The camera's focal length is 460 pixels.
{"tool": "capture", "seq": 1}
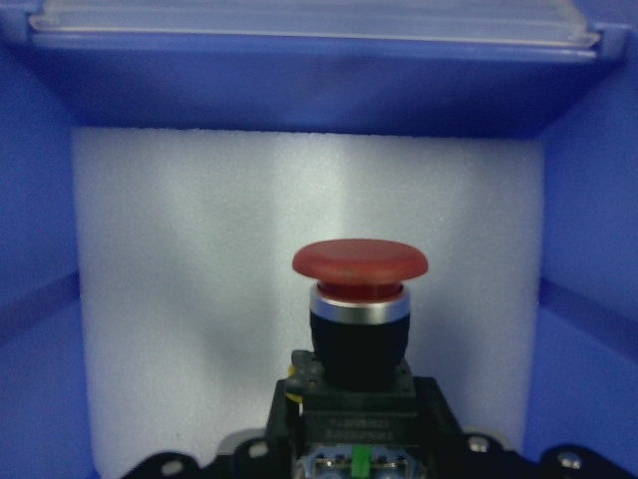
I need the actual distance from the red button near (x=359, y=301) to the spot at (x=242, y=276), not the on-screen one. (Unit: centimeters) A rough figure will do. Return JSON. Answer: {"value_cm": 6}
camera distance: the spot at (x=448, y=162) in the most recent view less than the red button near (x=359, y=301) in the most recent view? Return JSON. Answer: {"value": false}
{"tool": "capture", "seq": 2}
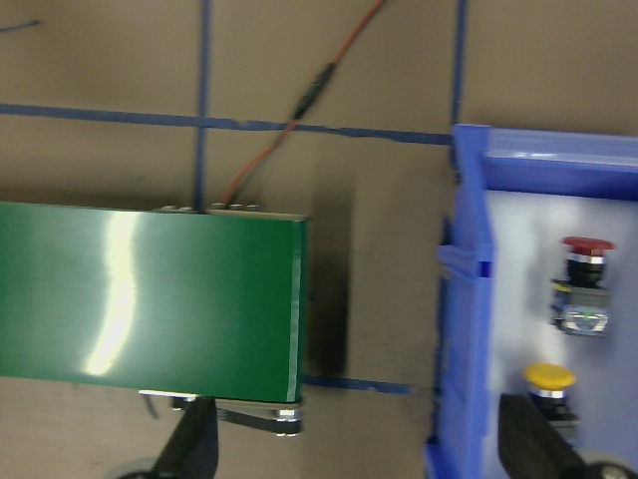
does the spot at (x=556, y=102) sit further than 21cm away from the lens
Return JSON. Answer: {"value": true}
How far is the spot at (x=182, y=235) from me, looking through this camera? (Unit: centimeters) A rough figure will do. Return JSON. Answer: {"value_cm": 37}
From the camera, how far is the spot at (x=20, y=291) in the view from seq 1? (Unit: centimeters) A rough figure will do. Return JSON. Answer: {"value_cm": 14}
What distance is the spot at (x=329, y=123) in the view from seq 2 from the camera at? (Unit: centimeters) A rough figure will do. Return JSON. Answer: {"value_cm": 43}
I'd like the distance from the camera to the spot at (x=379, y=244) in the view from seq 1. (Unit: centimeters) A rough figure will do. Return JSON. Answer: {"value_cm": 16}
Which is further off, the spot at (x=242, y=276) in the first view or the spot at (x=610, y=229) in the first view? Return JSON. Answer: {"value": "spot at (x=242, y=276) in the first view"}
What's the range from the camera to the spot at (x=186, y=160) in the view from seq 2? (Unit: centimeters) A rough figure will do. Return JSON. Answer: {"value_cm": 44}
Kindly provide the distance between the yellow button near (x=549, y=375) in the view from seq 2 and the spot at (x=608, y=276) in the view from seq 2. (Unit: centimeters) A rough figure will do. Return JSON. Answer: {"value_cm": 10}
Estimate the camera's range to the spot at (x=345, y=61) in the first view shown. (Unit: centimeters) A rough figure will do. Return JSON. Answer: {"value_cm": 14}
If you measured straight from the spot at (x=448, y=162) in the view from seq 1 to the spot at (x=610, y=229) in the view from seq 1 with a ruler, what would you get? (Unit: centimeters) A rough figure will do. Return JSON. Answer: {"value_cm": 6}
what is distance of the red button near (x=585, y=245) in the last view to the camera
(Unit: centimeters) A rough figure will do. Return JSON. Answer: {"value_cm": 38}
